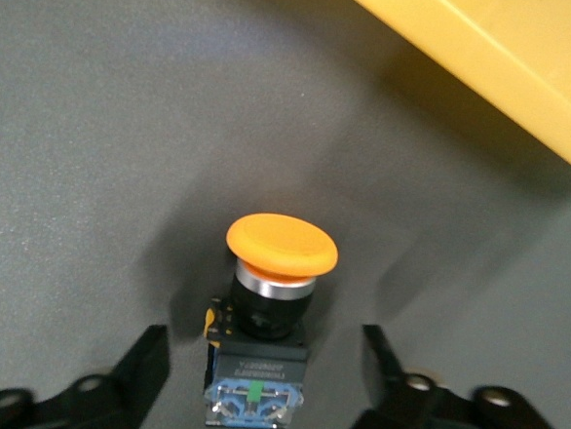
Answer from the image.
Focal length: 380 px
depth to the spot at pixel 219,273 (inches): 6.1
the spot at pixel 14,250 range from camera (inches): 5.5
the orange-yellow button vs the spot at pixel 323,359 farther: spot at pixel 323,359
